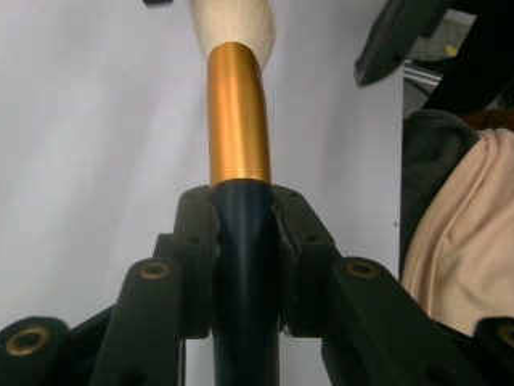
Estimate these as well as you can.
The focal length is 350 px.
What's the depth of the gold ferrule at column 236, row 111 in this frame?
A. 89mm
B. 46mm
A.
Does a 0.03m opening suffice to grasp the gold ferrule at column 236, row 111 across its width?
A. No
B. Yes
B.
